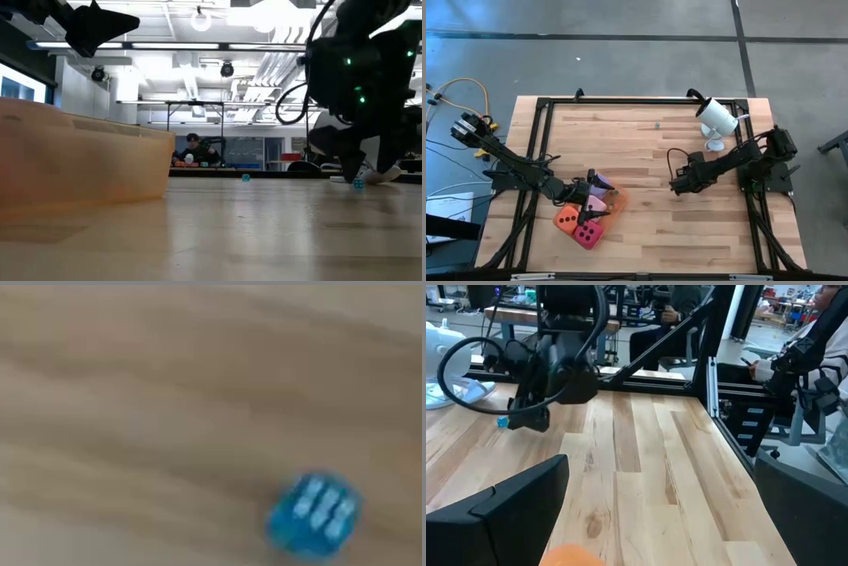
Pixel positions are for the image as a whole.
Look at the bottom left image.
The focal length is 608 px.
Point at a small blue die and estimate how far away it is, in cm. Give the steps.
Location: (313, 515)
Opposite edges: (287, 551), (344, 481)
Span in pixels = √((344 - 287)² + (551 - 481)²) = 90 px
Real span ≈ 2.0 cm
Distance = focal length · real span / span in pixels = 608 · 2.0 / 90 = 13.5 cm
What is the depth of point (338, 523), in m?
0.133
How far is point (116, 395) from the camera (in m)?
0.137
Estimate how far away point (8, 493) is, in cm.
12.7
